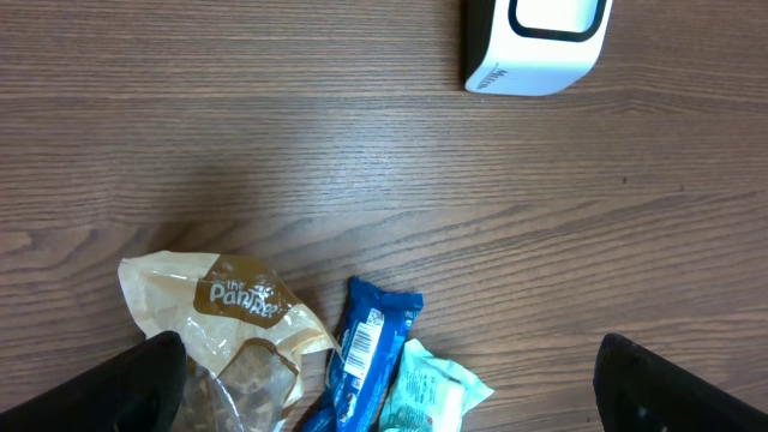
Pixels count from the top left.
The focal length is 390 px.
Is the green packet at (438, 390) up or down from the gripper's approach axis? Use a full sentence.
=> In the tool frame, the vertical direction toward the green packet at (438, 390) is down.
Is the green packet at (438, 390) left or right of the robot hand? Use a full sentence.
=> The side of the gripper that the green packet at (438, 390) is on is the right.
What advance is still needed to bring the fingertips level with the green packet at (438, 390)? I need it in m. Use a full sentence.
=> Ignoring sideways offset, the green packet at (438, 390) is ahead of the fingertips along the approach axis by 0.130 metres.
